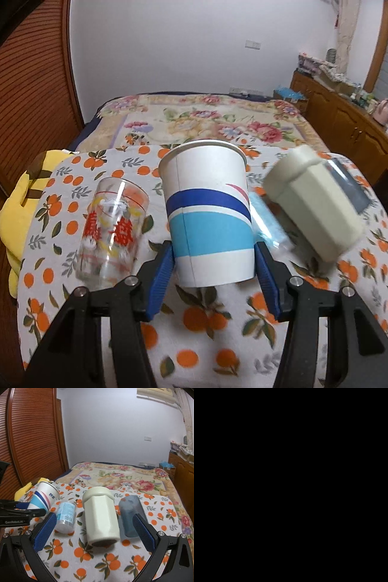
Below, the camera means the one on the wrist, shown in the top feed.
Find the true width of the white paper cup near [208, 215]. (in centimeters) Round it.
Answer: 5 cm.
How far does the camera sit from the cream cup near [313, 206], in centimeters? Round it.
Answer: 18 cm.
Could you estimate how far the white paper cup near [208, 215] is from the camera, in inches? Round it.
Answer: 4 in.
